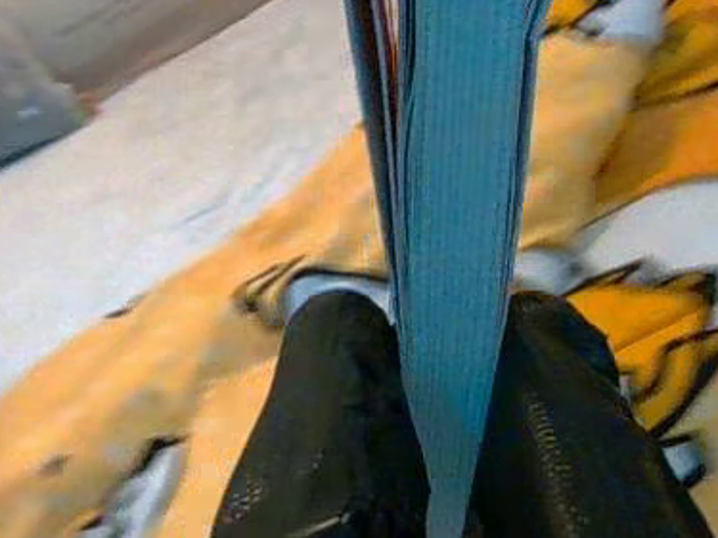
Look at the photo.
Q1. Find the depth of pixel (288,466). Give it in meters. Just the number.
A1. 0.064

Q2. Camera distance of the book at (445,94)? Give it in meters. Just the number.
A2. 0.068

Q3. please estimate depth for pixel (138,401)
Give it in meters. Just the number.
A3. 0.398

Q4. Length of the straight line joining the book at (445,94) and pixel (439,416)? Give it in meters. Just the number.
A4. 0.029

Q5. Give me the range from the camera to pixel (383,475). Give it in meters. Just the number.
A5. 0.063

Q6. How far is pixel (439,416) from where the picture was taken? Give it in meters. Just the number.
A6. 0.072

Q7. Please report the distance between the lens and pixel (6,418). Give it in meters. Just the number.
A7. 0.524

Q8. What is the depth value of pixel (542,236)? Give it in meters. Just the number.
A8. 0.377

